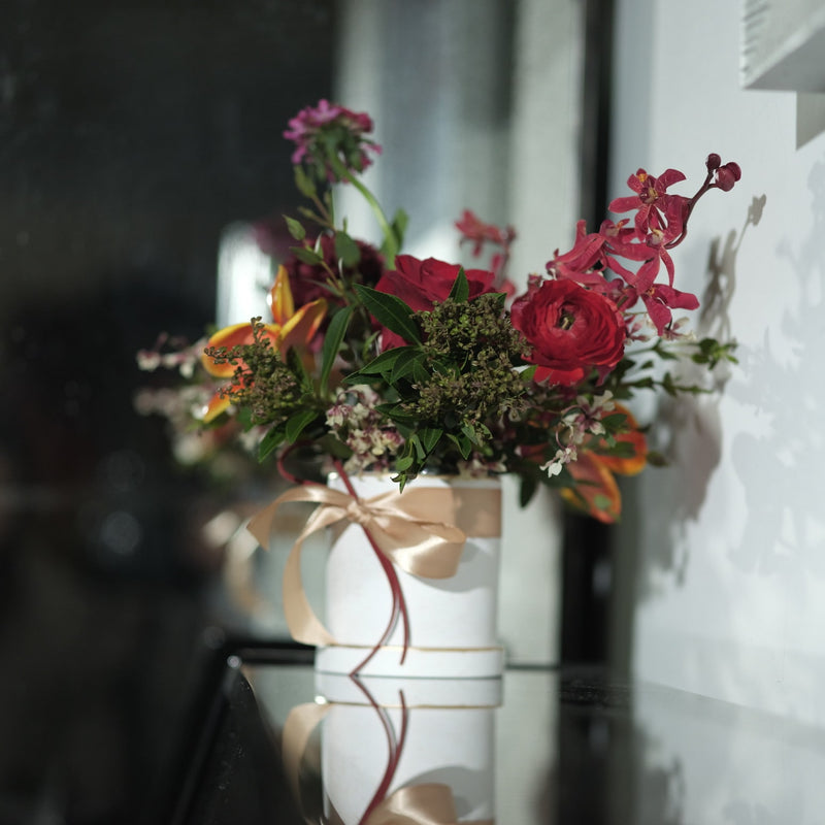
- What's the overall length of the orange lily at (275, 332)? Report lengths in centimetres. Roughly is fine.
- 11 centimetres or so.
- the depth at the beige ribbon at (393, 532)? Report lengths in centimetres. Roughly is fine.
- 98 centimetres from the camera.
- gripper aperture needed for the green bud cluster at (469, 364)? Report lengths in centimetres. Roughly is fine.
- Looks like 7 centimetres.
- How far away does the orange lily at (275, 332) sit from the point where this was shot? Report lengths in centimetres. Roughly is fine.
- That's 98 centimetres.
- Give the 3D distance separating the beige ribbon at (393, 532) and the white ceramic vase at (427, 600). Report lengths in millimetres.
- Around 51 millimetres, point to point.
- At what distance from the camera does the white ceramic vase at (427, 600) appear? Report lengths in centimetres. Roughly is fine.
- The depth is 99 centimetres.
